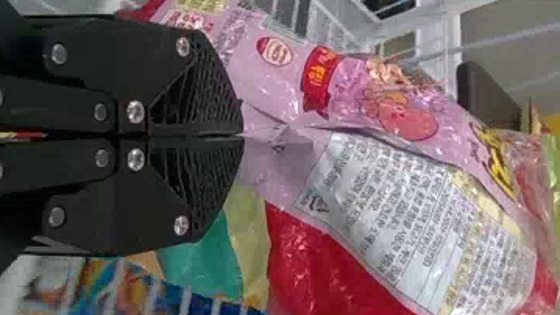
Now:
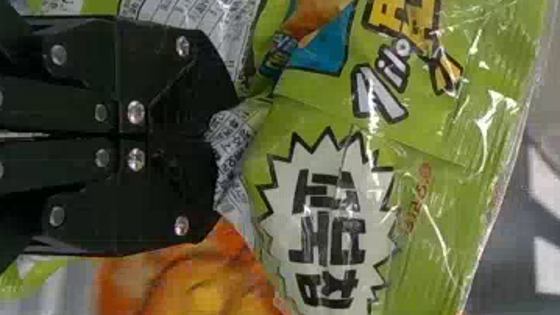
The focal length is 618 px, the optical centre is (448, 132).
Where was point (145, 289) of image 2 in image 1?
out of view
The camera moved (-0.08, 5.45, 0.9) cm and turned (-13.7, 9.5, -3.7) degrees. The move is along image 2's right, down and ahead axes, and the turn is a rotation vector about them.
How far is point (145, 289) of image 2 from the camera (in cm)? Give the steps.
Same point in image 1: out of view, so can't triangulate
Depth ≈ 33.7 cm
